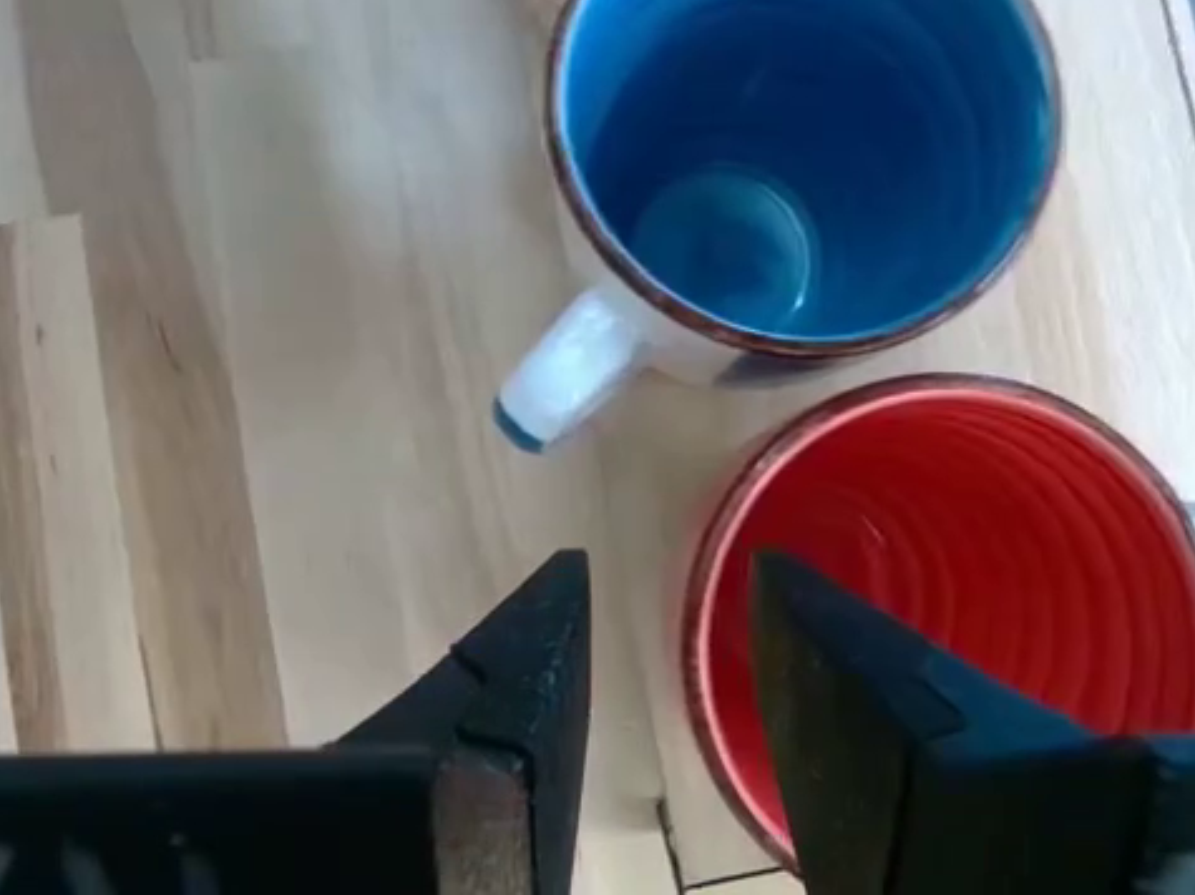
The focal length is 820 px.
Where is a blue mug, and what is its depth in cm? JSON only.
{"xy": [763, 106], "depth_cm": 20.2}
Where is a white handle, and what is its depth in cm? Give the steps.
Position in the image: (584, 358)
Edge pixels: (536, 345), (597, 405)
Size in pixels = √((597 − 536)² + (405 − 345)²) = 86 px
Real size ≈ 1.6 cm
Depth = focal length × real size / size in pixels = 820 × 1.6 / 86 = 15.3 cm
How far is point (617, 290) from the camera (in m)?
0.138
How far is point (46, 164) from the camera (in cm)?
28.0
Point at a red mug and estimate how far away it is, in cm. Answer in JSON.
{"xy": [1030, 541], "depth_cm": 17.2}
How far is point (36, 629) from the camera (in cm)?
26.8
